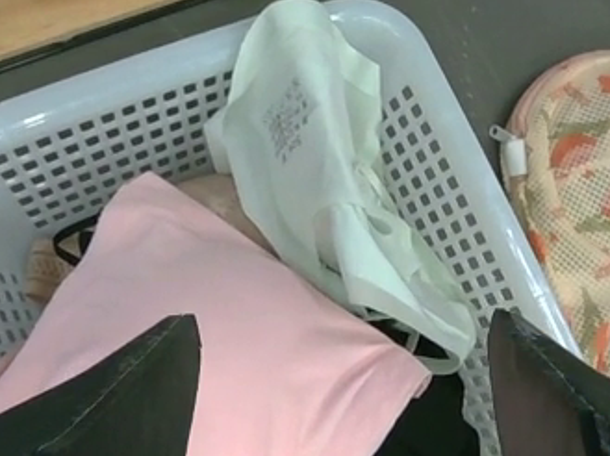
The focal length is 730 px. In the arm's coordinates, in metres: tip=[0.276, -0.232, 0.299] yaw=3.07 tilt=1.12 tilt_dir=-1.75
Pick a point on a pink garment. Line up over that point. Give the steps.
Pink garment: pixel (303, 390)
Spot straight below the gripper: (265, 370)
Error right in the image ≈ 0.016 m
Error up in the image ≈ -0.008 m
Image right, in the arm's axes = (cos(yaw), sin(yaw)) = (cos(3.07), sin(3.07)) = (-0.997, 0.072)
Image up, in the arm's axes = (-sin(yaw), cos(yaw)) = (-0.072, -0.997)
Move = error right × image right + error up × image up = 0.016 × (-0.997, 0.072) + (-0.008) × (-0.072, -0.997) = (-0.015, 0.009) m
Goal = tip + move = (0.276, -0.232) + (-0.015, 0.009) = (0.261, -0.223) m
Length of the move = √((-0.015)² + 0.009²) = 0.017 m
Lined up before moving (within 0.02 m)? 0.017 < 0.02, so yes
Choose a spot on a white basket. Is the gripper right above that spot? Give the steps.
White basket: pixel (2, 180)
Spot straight below the gripper: (265, 370)
Error right in the image ≈ -0.120 m
Error up in the image ≈ 0.091 m
Image right, in the arm's axes = (cos(yaw), sin(yaw)) = (cos(3.07), sin(3.07)) = (-0.997, 0.072)
Image up, in the arm's axes = (-sin(yaw), cos(yaw)) = (-0.072, -0.997)
Move = error right × image right + error up × image up = -0.120 × (-0.997, 0.072) + 0.091 × (-0.072, -0.997) = (0.113, -0.099) m
Goal = tip + move = (0.276, -0.232) + (0.113, -0.099) = (0.389, -0.331) m
Length of the move = √(0.113² + (-0.099)²) = 0.150 m
Lined up (within 0.02 m)? 0.150 ≥ 0.02, so no
